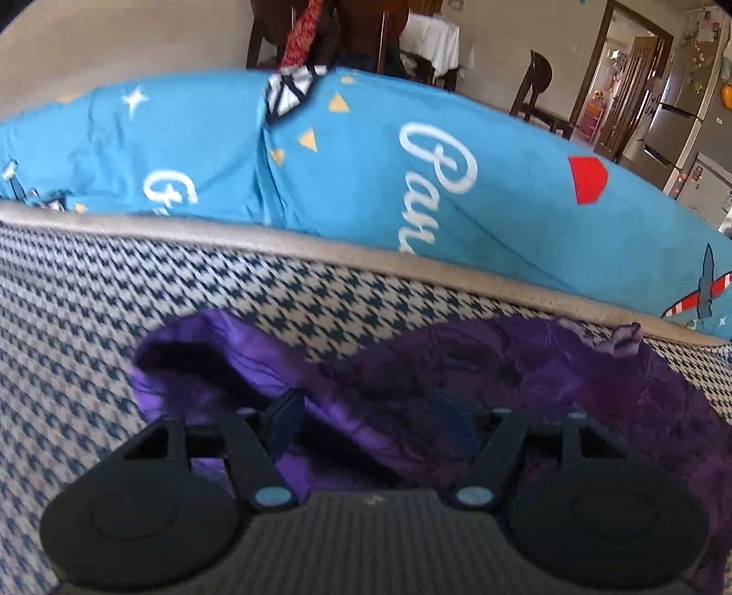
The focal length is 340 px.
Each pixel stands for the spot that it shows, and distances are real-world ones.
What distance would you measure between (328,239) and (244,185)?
108 millimetres

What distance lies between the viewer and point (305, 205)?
33.0cm

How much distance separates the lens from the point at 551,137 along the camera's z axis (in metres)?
0.300

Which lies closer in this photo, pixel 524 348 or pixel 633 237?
pixel 524 348

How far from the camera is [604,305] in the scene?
0.360 metres

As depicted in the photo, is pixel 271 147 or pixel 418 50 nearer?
pixel 271 147

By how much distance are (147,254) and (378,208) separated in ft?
0.832

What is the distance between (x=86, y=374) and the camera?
0.690ft

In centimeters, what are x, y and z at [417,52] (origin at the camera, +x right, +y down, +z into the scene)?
(21.7, -128.8, 129.6)

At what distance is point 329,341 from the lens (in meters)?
0.274

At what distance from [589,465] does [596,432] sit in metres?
0.016

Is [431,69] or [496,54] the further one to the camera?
[496,54]

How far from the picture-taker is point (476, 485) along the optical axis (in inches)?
2.51

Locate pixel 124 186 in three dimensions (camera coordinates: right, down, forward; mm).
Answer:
(-309, -161, 317)

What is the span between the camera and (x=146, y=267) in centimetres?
29.3

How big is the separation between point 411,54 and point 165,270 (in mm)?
1627

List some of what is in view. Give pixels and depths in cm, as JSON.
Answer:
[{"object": "blue pillow", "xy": [366, 174], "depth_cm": 31.5}, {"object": "checked bed", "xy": [91, 293], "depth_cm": 26.0}]

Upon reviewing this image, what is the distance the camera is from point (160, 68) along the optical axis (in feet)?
3.017
